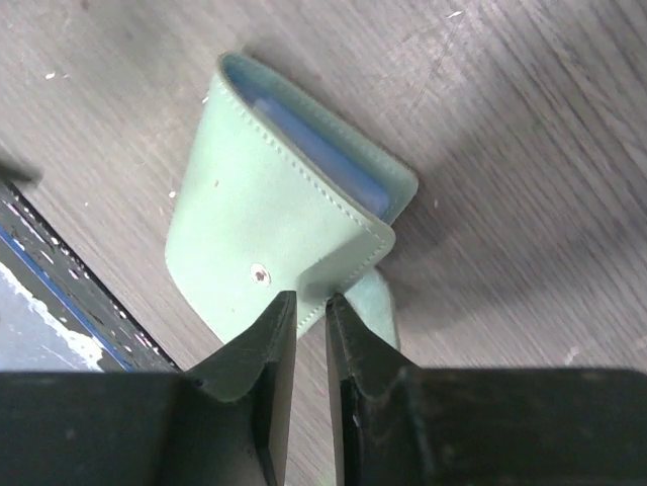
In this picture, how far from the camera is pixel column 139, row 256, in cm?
About 24.7 cm from the camera.
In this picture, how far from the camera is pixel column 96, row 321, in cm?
About 32.9 cm from the camera.
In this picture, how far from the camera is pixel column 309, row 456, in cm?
About 27.4 cm from the camera.
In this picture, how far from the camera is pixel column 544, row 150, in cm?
About 11.4 cm from the camera.
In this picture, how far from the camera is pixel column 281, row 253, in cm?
About 14.5 cm from the camera.
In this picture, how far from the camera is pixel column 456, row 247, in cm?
About 14.2 cm from the camera.
